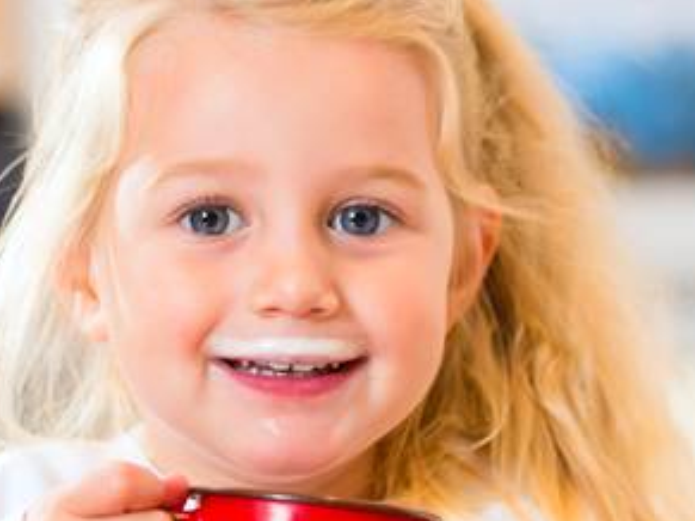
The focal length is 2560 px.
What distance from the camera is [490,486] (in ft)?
4.63

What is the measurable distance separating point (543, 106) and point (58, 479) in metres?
0.34

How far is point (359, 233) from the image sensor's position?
4.02ft

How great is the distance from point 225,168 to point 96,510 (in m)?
0.20

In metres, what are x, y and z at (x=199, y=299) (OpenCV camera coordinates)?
(-0.07, 0.02, 1.20)

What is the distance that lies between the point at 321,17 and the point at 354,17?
2 cm

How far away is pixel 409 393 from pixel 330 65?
6.4 inches

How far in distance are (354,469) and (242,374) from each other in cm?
20

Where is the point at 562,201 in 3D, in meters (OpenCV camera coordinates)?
(0.12, -0.03, 1.44)

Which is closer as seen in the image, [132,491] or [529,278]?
[132,491]

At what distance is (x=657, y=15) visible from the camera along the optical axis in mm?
4079

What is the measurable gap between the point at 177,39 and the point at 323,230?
0.13 metres

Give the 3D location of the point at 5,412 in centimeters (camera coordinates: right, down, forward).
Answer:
(-19, 8, 141)

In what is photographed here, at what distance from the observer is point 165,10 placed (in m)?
1.28

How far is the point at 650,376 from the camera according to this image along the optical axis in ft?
4.88

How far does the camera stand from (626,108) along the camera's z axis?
13.4 feet

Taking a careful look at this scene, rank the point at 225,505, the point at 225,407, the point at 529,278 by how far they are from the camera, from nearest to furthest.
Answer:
the point at 225,505 → the point at 225,407 → the point at 529,278

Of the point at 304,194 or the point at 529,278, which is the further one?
the point at 529,278

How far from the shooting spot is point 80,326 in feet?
4.41

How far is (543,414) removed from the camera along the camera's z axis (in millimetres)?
1425

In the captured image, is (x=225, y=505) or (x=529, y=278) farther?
(x=529, y=278)

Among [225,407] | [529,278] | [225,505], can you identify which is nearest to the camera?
[225,505]

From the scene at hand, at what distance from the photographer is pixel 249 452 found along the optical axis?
120 cm
